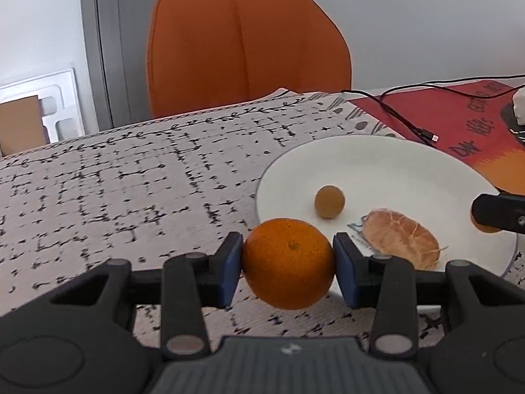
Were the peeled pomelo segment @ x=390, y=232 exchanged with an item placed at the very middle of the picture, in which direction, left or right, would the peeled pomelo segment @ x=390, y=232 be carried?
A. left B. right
A. left
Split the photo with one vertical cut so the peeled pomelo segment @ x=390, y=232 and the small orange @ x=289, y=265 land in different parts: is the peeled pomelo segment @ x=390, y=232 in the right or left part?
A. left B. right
B. right
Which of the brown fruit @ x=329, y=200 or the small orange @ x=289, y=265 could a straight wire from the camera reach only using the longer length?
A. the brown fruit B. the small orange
A. the brown fruit
